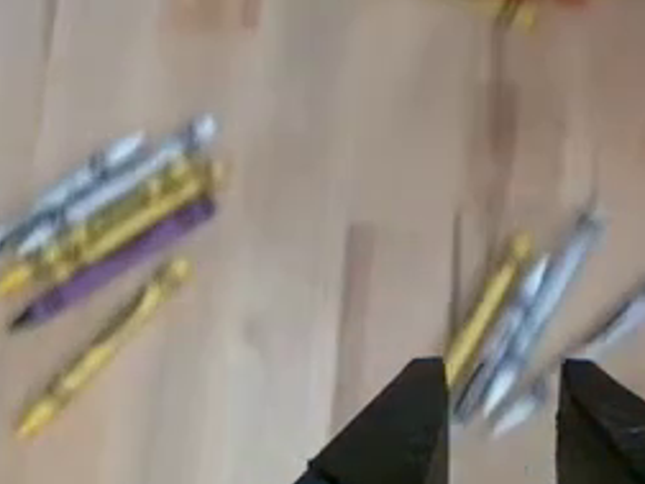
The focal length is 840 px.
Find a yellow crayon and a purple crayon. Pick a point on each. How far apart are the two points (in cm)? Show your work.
Yellow crayon: pixel (75, 375), depth ≈ 32.2 cm
Purple crayon: pixel (177, 224), depth ≈ 33.3 cm
Gap across the image ≈ 6.9 cm
Depth gap = 33.3 - 32.2 = 1.1 cm
Total distance = √(gap across the image² + depth gap²) = √(6.9² + 1.1²) = 7.0 cm
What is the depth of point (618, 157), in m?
0.342
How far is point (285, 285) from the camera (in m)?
0.333
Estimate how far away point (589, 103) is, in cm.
34.5
